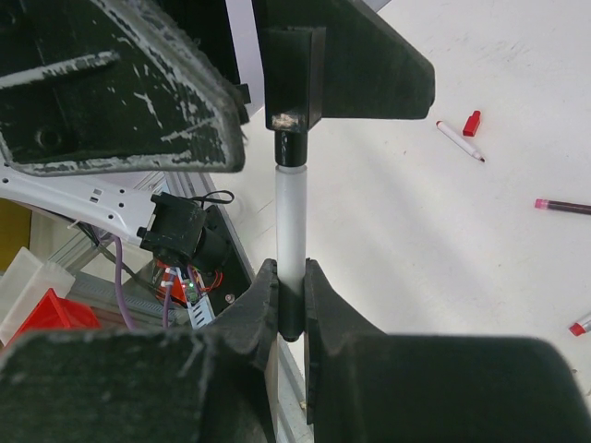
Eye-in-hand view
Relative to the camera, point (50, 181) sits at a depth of 15.8 inches.
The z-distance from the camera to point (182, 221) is 18.1 inches.
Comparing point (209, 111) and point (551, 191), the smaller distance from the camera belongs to point (209, 111).
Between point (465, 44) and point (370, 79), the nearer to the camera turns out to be point (370, 79).
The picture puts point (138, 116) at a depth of 3.2 inches.
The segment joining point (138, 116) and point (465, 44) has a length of 22.9 inches.
